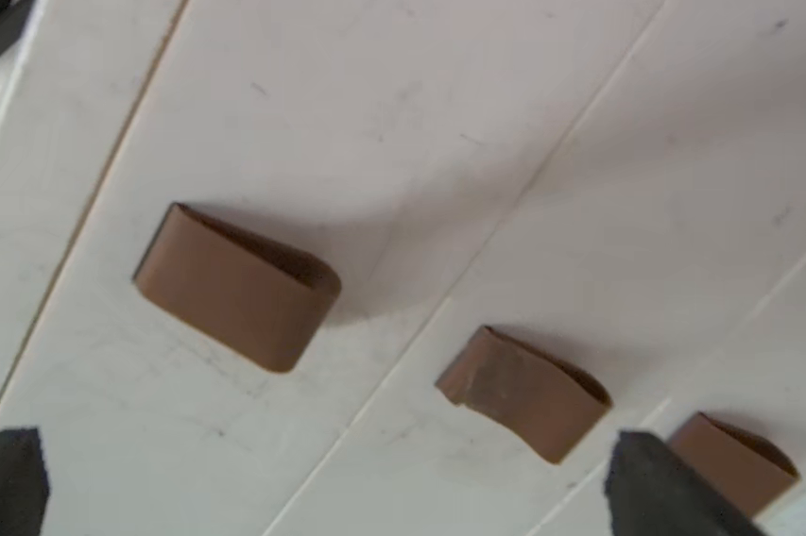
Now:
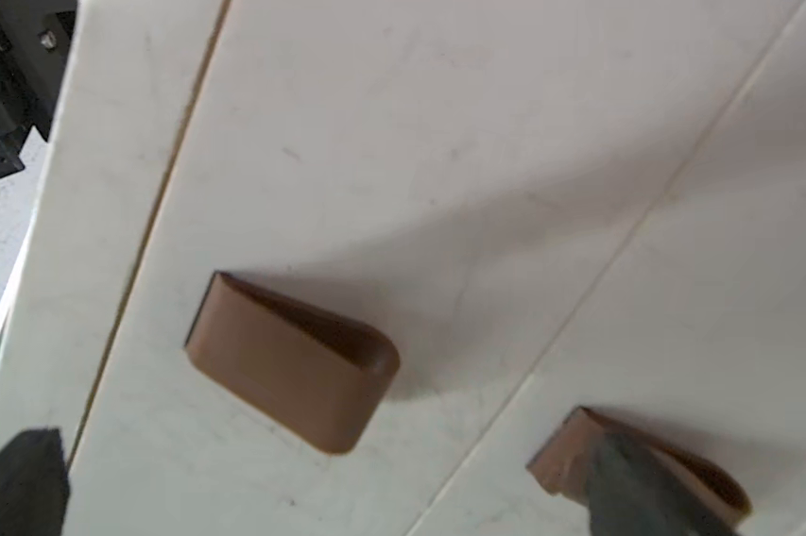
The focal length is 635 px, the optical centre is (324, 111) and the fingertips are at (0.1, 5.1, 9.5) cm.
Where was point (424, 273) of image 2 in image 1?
[365, 208]
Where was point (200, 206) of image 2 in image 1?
[166, 137]
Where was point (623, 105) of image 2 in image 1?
[540, 60]
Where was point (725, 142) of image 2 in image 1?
[615, 93]
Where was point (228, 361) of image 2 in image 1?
[177, 290]
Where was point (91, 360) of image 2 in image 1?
[33, 295]
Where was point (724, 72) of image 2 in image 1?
[619, 34]
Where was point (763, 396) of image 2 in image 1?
[623, 311]
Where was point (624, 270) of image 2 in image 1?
[528, 206]
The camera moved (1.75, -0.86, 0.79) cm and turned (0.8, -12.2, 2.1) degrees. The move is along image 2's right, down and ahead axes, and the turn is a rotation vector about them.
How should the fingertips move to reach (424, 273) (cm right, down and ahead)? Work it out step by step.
In image 1: (365, 208)
Lens distortion: small
With the camera's turn undone = (365, 208) rotated by (-0.8, 12.2, -2.1) degrees = (509, 217)
Shift in x = 509 - 424 = 85 px
Pixels from centre = 509 - 324 = 185 px
Depth = (focal length * move right - pixels from centre * move ahead) / shift = (635 * 1.75 - 185 * 0.79) / 85 = (1111.25 - 146.15) / 85 = 965.1 / 85 = 11.4 cm
Right of the camera ≈ 1.8 cm
Down from the camera ≈ 2.7 cm
From the fingertips = (right, down, depth) - fingertips = (1.8, 2.7, 11.4) - (0.1, 5.1, 9.5) = (1.7, -2.4, 1.9) cm
Would the fingertips close on that exact spot? no
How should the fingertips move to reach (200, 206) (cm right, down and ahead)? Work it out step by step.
In image 1: (166, 137)
Lens distortion: small
With the camera's turn undone = (166, 137) rotated by (-0.8, 12.2, -2.1) degrees = (305, 148)
Shift in x = 305 - 200 = 105 px
Pixels from centre = 305 - 324 = -19 px
Depth = (focal length * move right - pixels from centre * move ahead) / shift = (635 * 1.75 - (-19) * 0.79) / 105 = (1111.25 - (-15.01)) / 105 = 1126.26 / 105 = 10.7 cm
Right of the camera = (x - centre x) * depth / focal length = (200 - 324) * 10.7 / 635 = -2.1 cm
Down from the camera = (y - centre y) * depth / focal length = (206 - 111) * 10.7 / 635 = 1.6 cm
From the fingertips = (right, down, depth) - fingertips = (-2.1, 1.6, 10.7) - (0.1, 5.1, 9.5) = (-2.2, -3.5, 1.2) cm
Would the fingertips close on that exact spot? no
